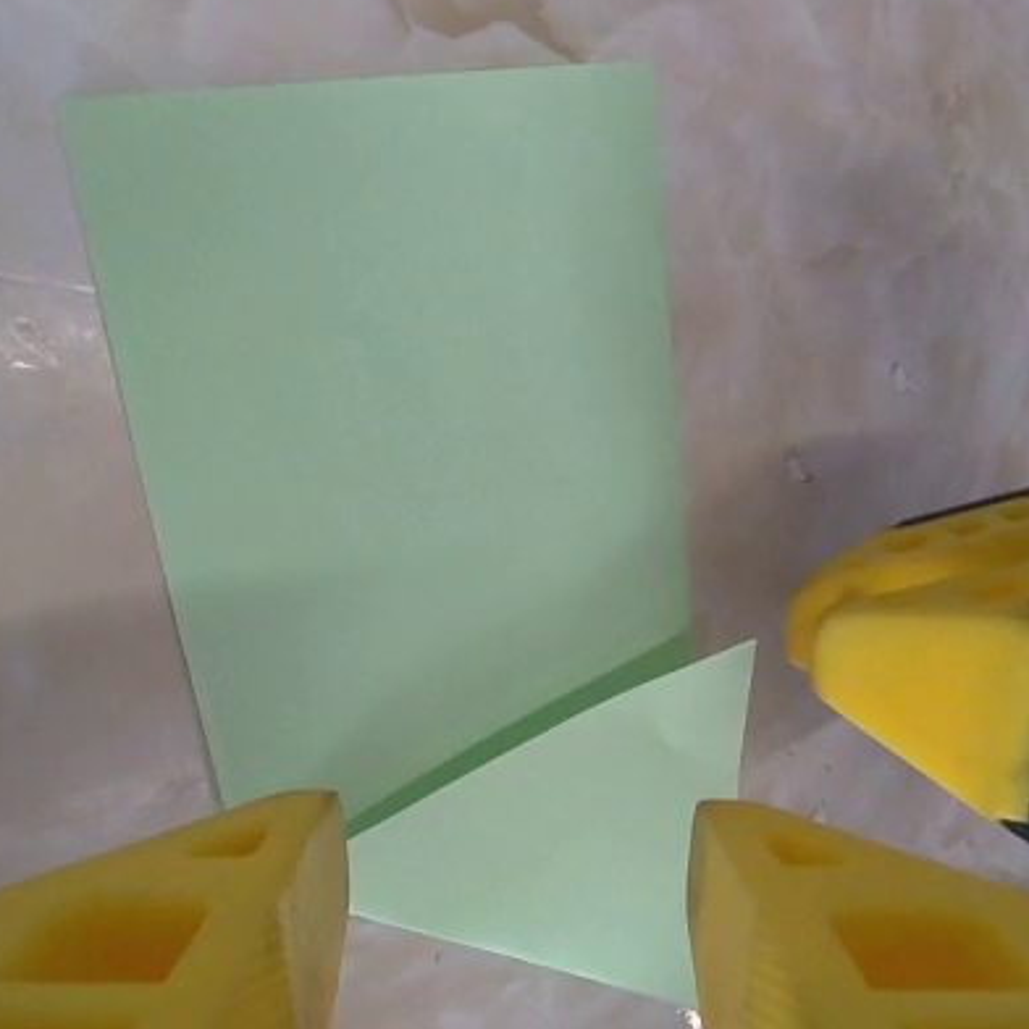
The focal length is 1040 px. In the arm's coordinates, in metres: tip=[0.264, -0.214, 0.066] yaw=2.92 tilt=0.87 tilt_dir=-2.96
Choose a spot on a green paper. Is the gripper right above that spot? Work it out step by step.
Green paper: pixel (560, 843)
Where the gripper would land: (207, 698)
Error right in the image ≈ 0.068 m
Error up in the image ≈ -0.046 m
Image right, in the arm's axes = (cos(yaw), sin(yaw)) = (cos(2.92), sin(2.92)) = (-0.976, 0.220)
Image up, in the arm's axes = (-sin(yaw), cos(yaw)) = (-0.220, -0.976)
Move = error right × image right + error up × image up = 0.068 × (-0.976, 0.220) + (-0.046) × (-0.220, -0.976) = (-0.056, 0.060) m
Target = tip + move = (0.264, -0.214) + (-0.056, 0.060) = (0.208, -0.154) m
Length of the move = √((-0.056)² + 0.060²) = 0.082 m
Lined up (within 0.02 m)? 0.082 ≥ 0.02, so no
